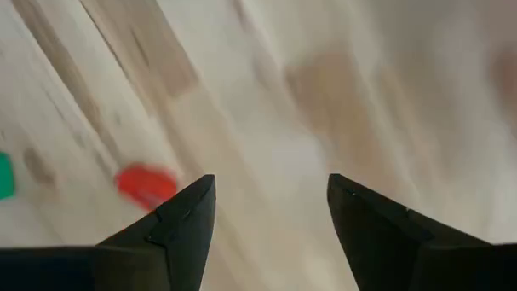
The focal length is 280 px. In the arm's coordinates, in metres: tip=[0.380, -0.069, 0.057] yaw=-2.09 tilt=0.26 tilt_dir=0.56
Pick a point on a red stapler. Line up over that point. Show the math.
Red stapler: at (146, 184)
Going straight down, the gripper lands at: (290, 145)
Offset right in the picture ≈ -0.090 m
Offset up in the picture ≈ -0.027 m
Picture right, in the arm's axes = (cos(yaw), sin(yaw)) = (cos(-2.09), sin(-2.09)) = (-0.496, -0.868)
Picture up, in the arm's axes = (-sin(yaw), cos(yaw)) = (0.868, -0.496)
Move = offset right × picture right + offset up × picture up = -0.090 × (-0.496, -0.868) + (-0.027) × (0.868, -0.496) = (0.021, 0.092) m
New position = tip + move = (0.380, -0.069) + (0.021, 0.092) = (0.401, 0.023) m
Distance to move = √(0.021² + 0.092²) = 0.094 m
Already lined up (within 0.02 m)? 0.094 ≥ 0.02, so no
